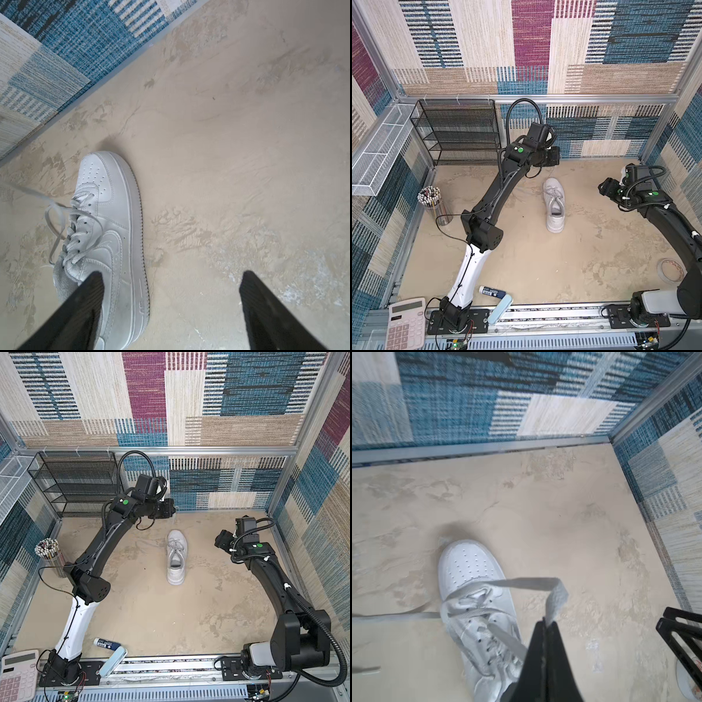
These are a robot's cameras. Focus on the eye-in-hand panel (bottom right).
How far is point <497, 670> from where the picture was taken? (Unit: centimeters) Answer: 23.0 centimeters
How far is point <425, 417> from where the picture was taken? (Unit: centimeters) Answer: 34.7 centimeters
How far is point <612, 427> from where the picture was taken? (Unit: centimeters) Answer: 57.8 centimeters
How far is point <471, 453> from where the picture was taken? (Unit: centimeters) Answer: 42.0 centimeters
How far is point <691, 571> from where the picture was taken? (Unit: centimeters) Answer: 51.8 centimeters
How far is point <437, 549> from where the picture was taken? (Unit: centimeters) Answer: 34.3 centimeters
